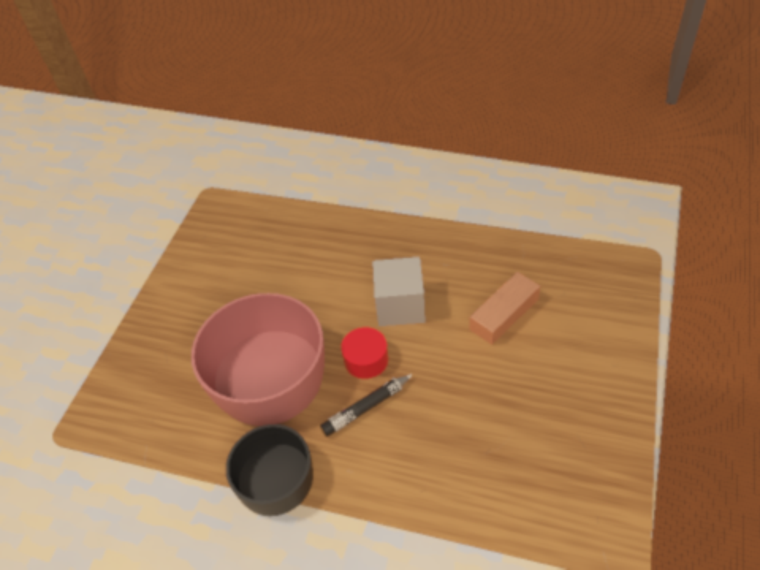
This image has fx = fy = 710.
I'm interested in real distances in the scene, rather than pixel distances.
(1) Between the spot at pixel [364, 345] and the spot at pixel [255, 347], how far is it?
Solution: 0.102 meters
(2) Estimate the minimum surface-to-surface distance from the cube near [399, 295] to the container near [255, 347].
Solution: 0.054 meters
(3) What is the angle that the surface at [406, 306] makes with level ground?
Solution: 90°
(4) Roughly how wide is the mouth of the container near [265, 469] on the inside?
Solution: 0.059 meters
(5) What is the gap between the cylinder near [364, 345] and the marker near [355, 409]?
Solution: 0.014 meters
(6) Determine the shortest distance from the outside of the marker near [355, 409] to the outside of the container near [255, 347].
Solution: 0.022 meters
